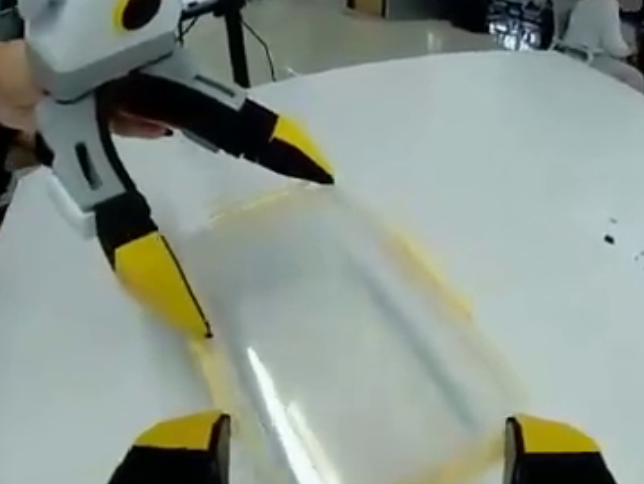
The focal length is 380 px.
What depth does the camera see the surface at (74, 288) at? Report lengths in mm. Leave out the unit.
275
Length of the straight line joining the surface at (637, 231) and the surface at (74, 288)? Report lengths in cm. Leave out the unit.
52
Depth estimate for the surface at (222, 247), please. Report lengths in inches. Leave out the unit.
12
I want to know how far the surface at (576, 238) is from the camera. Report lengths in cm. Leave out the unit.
28
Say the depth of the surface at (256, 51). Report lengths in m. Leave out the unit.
3.22
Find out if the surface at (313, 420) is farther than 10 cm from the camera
Yes.
